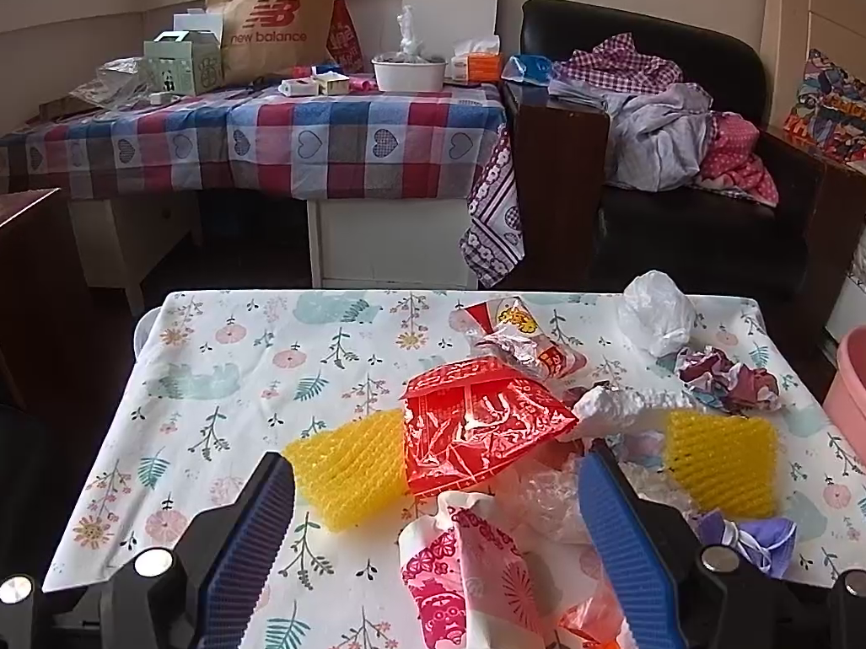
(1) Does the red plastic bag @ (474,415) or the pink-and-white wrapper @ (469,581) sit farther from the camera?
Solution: the red plastic bag
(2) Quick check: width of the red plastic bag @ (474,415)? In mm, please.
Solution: 75 mm
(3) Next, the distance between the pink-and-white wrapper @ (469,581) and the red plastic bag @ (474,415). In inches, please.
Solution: 3.6 in
